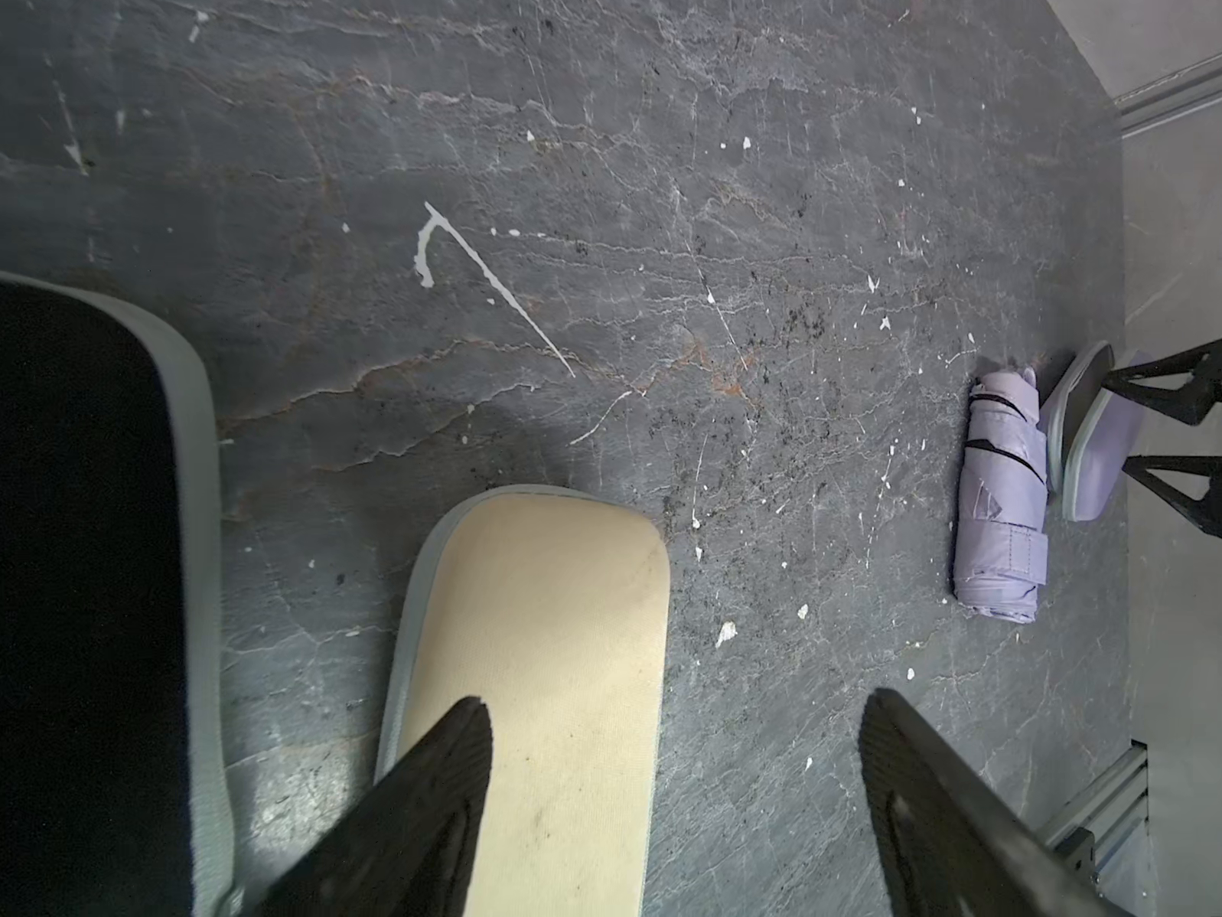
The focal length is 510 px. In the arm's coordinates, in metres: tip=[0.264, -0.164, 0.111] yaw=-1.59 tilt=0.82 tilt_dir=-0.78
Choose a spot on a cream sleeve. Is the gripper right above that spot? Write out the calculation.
Cream sleeve: at (549, 603)
Spot straight below the gripper: (560, 656)
Gap right in the picture ≈ -0.003 m
Gap up in the picture ≈ 0.014 m
Picture right, in the arm's axes = (cos(yaw), sin(yaw)) = (cos(-1.59), sin(-1.59)) = (-0.019, -1.000)
Picture up, in the arm's axes = (-sin(yaw), cos(yaw)) = (1.000, -0.019)
Move = gap right × picture right + gap up × picture up = -0.003 × (-0.019, -1.000) + 0.014 × (1.000, -0.019) = (0.014, 0.003) m
New position = tip + move = (0.264, -0.164) + (0.014, 0.003) = (0.278, -0.161) m
Length of the move = √(0.014² + 0.003²) = 0.014 m
Lined up (within 0.02 m)? 0.014 < 0.02, so yes
